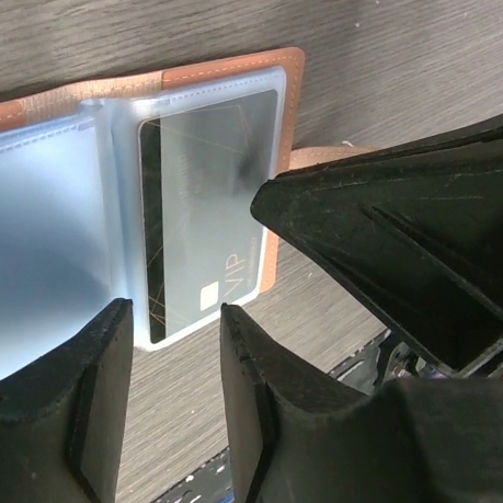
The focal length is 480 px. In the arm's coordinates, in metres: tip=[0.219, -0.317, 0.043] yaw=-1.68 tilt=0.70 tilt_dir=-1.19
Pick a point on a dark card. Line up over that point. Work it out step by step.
Dark card: pixel (199, 215)
Going straight down, the gripper lands at: (147, 285)
Error right in the picture ~ 0.022 m
Error up in the picture ~ 0.021 m
Picture right, in the arm's axes = (cos(yaw), sin(yaw)) = (cos(-1.68), sin(-1.68)) = (-0.109, -0.994)
Picture up, in the arm's axes = (-sin(yaw), cos(yaw)) = (0.994, -0.109)
Move = error right * picture right + error up * picture up = 0.022 * (-0.109, -0.994) + 0.021 * (0.994, -0.109) = (0.018, -0.024) m
New position = tip + move = (0.219, -0.317) + (0.018, -0.024) = (0.237, -0.341) m
Length of the move = sqrt(0.018**2 + (-0.024)**2) = 0.030 m
Lined up before moving (within 0.02 m)? 0.030 >= 0.02, so no
